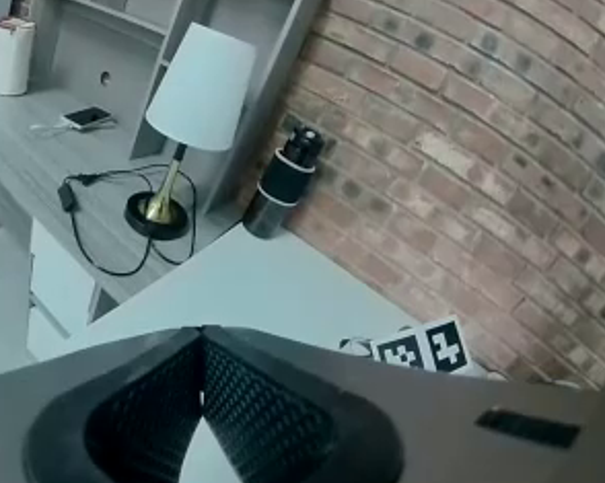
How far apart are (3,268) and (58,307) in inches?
26.79

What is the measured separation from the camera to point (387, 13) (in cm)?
55.3

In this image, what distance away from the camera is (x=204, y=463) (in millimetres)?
310

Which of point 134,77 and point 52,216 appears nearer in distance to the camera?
point 52,216

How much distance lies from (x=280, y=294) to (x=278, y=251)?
131mm

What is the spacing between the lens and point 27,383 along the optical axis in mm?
57

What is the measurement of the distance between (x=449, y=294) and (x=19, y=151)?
3.366ft

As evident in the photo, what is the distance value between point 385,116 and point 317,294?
0.393m

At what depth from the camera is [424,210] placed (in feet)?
2.276

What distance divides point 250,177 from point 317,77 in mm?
295

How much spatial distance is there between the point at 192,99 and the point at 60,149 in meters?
0.424

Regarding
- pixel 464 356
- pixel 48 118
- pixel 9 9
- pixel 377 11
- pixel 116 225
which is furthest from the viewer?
pixel 9 9

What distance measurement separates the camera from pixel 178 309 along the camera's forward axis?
438 mm

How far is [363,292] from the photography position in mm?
760

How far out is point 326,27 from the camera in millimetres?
590

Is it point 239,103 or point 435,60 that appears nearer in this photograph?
point 239,103

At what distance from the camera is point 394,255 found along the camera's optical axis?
2.460ft

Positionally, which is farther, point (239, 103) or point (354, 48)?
point (354, 48)

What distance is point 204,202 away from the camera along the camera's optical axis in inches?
28.41

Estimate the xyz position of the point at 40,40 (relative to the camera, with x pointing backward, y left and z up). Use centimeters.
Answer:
(-65.1, 85.5, 67.6)

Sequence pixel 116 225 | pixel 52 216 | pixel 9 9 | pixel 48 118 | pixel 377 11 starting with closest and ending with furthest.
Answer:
pixel 52 216, pixel 116 225, pixel 377 11, pixel 48 118, pixel 9 9

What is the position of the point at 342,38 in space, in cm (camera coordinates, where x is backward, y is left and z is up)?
(-59.3, -11.0, 42.1)

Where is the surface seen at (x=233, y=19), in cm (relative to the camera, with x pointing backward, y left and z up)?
(-60.1, 13.2, 51.7)
